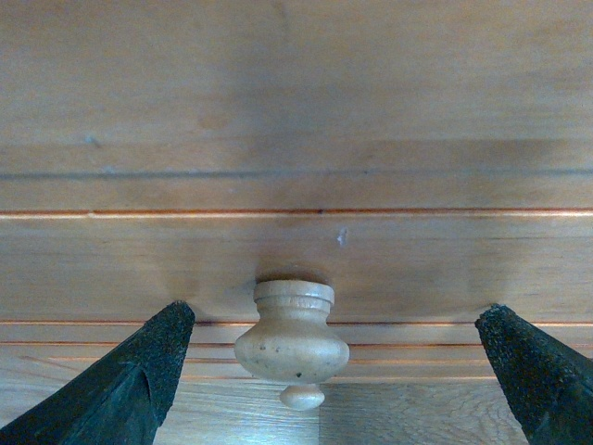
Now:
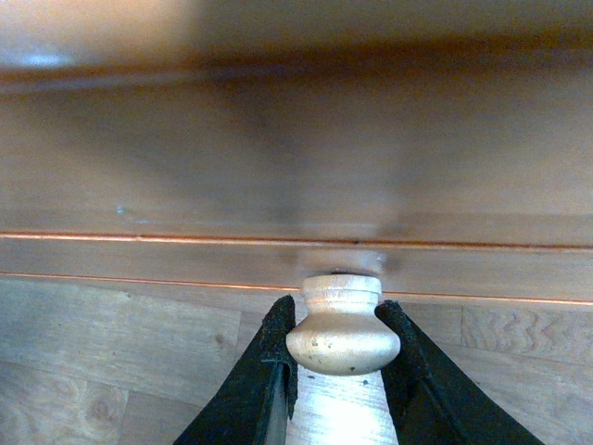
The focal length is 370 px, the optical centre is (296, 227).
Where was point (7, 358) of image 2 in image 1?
out of view
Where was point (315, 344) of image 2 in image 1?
moved
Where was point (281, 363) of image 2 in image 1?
on the gripper
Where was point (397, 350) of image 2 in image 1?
on the gripper
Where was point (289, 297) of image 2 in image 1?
on the gripper
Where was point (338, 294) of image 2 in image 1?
moved
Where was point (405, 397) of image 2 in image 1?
on the gripper
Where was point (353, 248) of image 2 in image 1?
moved
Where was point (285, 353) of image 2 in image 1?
on the gripper
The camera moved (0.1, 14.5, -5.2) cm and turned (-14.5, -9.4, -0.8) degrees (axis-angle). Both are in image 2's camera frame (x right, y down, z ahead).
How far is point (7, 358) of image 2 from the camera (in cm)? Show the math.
In image 1: out of view, so can't triangulate
Estimated depth ≈ 47.5 cm
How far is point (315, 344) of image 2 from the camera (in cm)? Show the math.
In image 1: it moved, so can't triangulate
Estimated depth ≈ 7.4 cm
